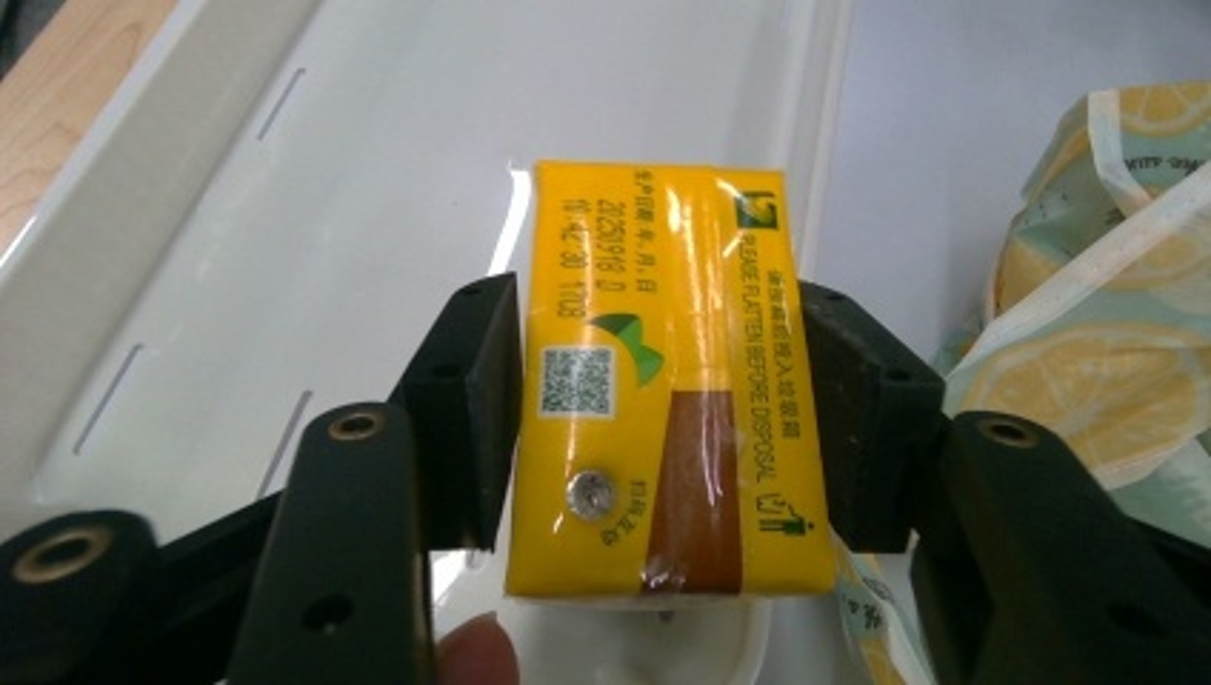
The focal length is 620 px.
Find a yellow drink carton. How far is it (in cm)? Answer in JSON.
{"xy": [664, 386], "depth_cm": 8.9}
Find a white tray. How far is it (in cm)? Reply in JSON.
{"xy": [284, 215], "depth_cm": 21.1}
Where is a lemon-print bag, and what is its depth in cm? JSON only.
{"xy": [1101, 355], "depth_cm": 13.2}
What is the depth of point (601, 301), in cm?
9.4
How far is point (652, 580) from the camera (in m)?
0.081
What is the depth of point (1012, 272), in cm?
16.4
